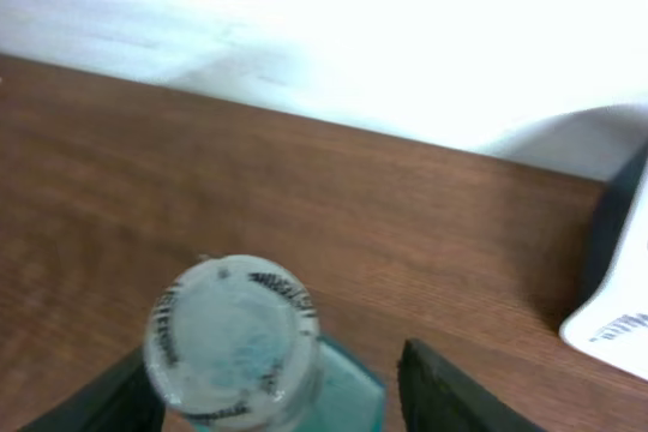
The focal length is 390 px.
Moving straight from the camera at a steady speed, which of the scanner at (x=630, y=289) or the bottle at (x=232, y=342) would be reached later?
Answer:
The scanner
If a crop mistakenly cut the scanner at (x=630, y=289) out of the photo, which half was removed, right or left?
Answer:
Right
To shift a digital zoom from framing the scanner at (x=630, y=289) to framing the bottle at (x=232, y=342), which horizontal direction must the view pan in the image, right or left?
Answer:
Left
